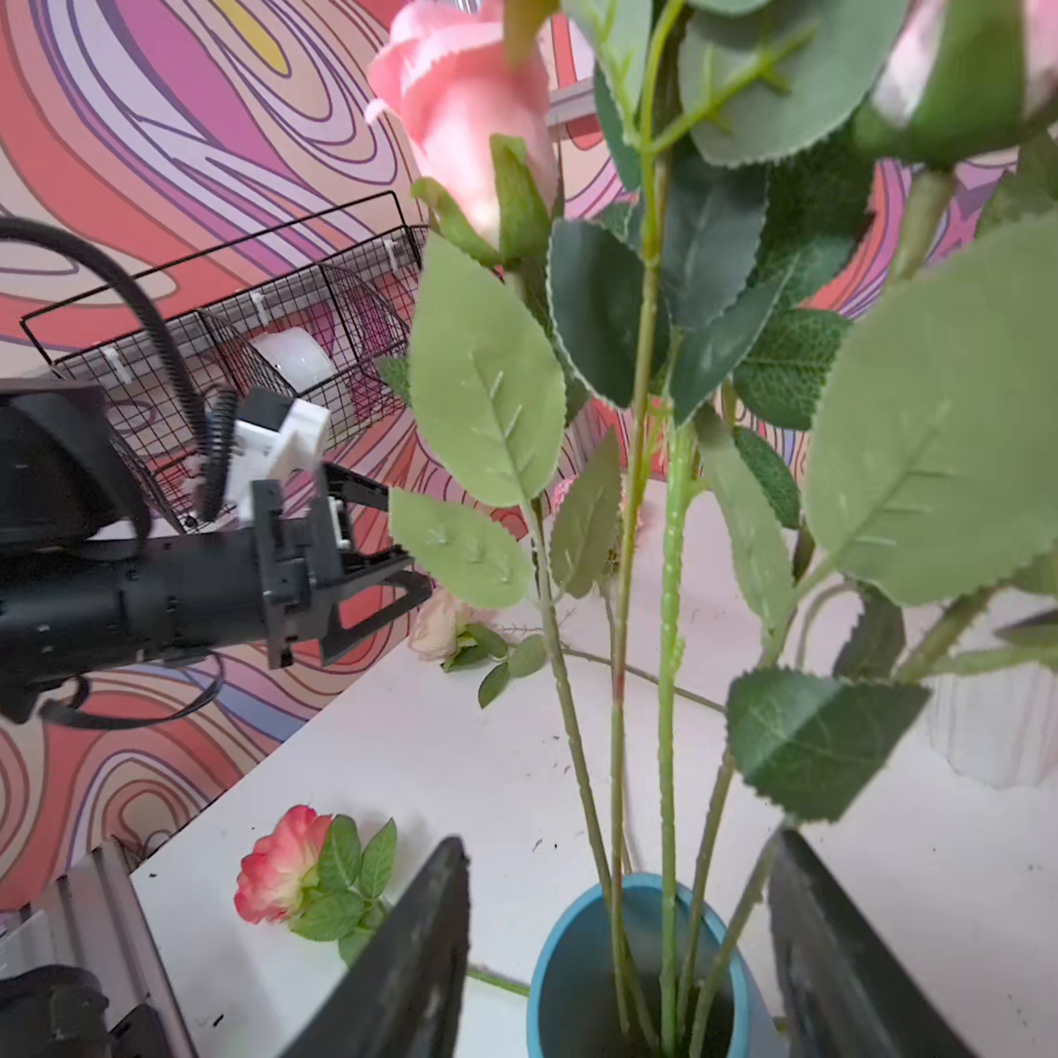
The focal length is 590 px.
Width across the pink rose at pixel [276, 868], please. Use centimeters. 4.8 cm
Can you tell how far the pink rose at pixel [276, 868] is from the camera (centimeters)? 44.9 cm
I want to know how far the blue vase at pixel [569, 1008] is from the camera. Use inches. 8.2 in
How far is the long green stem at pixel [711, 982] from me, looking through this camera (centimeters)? 18.4 cm
